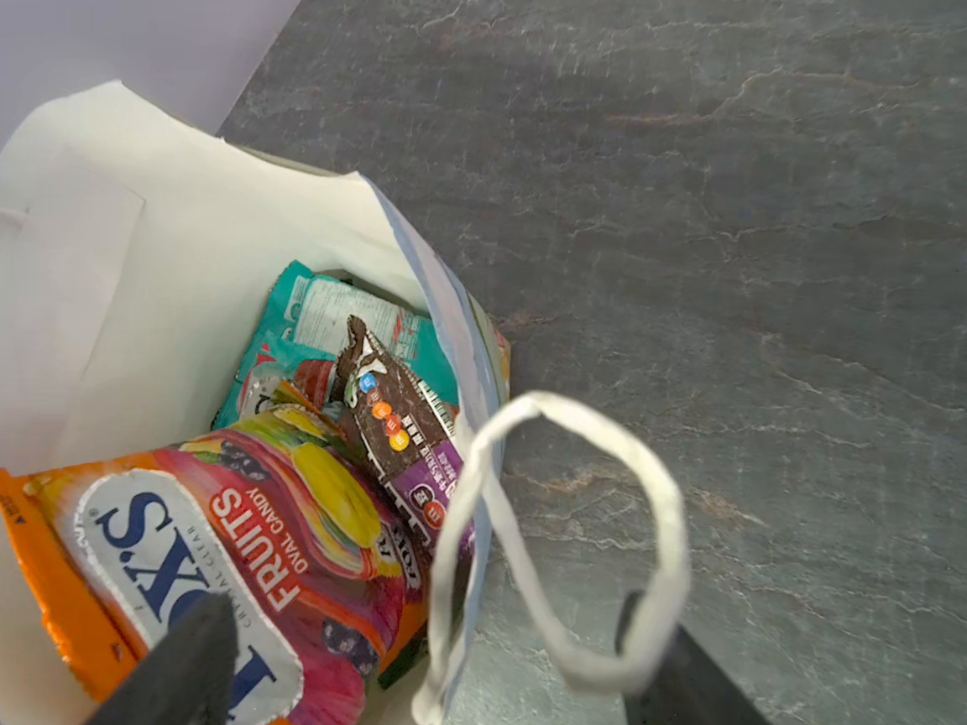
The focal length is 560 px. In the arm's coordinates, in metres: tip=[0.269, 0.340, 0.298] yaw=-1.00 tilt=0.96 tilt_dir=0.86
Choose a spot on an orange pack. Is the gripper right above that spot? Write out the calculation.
Orange pack: at (251, 515)
Going straight down, the gripper lands at: (607, 606)
Error right in the picture ≈ -0.097 m
Error up in the picture ≈ 0.028 m
Picture right, in the arm's axes = (cos(yaw), sin(yaw)) = (cos(-1.00), sin(-1.00)) = (0.540, -0.841)
Picture up, in the arm's axes = (-sin(yaw), cos(yaw)) = (0.841, 0.540)
Move = error right × picture right + error up × picture up = -0.097 × (0.540, -0.841) + 0.028 × (0.841, 0.540) = (-0.029, 0.097) m
Goal = tip + move = (0.269, 0.340) + (-0.029, 0.097) = (0.240, 0.437) m
Length of the move = √((-0.029)² + 0.097²) = 0.101 m
Lined up (within 0.02 m)? 0.101 ≥ 0.02, so no
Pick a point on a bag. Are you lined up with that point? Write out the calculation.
Bag: at (94, 309)
Going straight down, the gripper lands at: (607, 606)
Error right in the picture ≈ -0.167 m
Error up in the picture ≈ 0.103 m
Picture right, in the arm's axes = (cos(yaw), sin(yaw)) = (cos(-1.00), sin(-1.00)) = (0.540, -0.841)
Picture up, in the arm's axes = (-sin(yaw), cos(yaw)) = (0.841, 0.540)
Move = error right × picture right + error up × picture up = -0.167 × (0.540, -0.841) + 0.103 × (0.841, 0.540) = (-0.004, 0.196) m
Goal = tip + move = (0.269, 0.340) + (-0.004, 0.196) = (0.265, 0.536) m
Length of the move = √((-0.004)² + 0.196²) = 0.196 m
Lined up (within 0.02 m)? 0.196 ≥ 0.02, so no
